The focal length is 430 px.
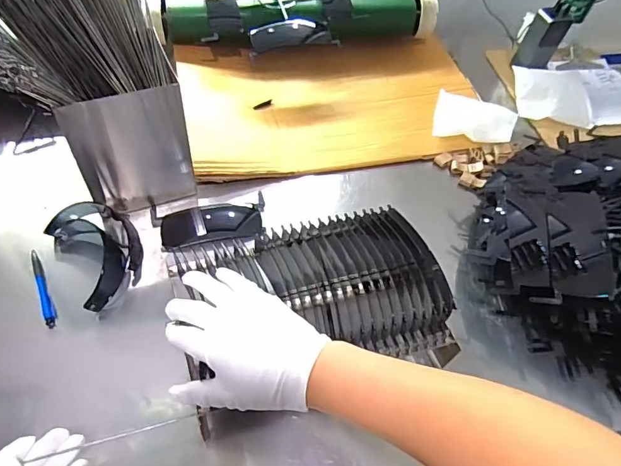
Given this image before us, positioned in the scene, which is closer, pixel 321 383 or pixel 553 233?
pixel 321 383

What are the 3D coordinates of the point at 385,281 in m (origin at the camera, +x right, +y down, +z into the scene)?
(0.099, 0.065, 0.586)

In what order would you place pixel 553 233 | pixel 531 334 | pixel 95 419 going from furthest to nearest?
1. pixel 553 233
2. pixel 531 334
3. pixel 95 419

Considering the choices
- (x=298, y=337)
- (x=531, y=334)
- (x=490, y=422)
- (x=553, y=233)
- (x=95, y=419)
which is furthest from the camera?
(x=553, y=233)

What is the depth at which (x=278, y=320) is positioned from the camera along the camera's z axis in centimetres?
40.5

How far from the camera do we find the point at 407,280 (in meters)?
0.582

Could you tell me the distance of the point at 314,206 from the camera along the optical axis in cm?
72.7

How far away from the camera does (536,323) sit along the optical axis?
0.601 metres

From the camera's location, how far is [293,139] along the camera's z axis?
2.562 feet

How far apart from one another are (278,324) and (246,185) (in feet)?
1.218

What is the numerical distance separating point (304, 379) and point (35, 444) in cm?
26.9

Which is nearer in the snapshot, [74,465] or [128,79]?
[74,465]

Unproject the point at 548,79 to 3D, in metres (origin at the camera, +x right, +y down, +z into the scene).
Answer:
(0.476, -0.310, 0.909)

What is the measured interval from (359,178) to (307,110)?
183 mm

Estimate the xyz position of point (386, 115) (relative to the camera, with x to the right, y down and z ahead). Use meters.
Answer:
(0.142, -0.223, 0.832)

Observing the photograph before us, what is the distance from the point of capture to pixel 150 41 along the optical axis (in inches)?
23.91

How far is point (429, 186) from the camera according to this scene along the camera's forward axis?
0.777 meters

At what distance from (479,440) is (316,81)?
0.747 m

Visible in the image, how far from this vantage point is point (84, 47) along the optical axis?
0.529 meters

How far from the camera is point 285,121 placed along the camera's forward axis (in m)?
0.806

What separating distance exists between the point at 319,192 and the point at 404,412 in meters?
0.476

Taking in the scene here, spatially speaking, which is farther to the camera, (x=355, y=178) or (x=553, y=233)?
(x=355, y=178)

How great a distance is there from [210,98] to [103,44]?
0.792 ft
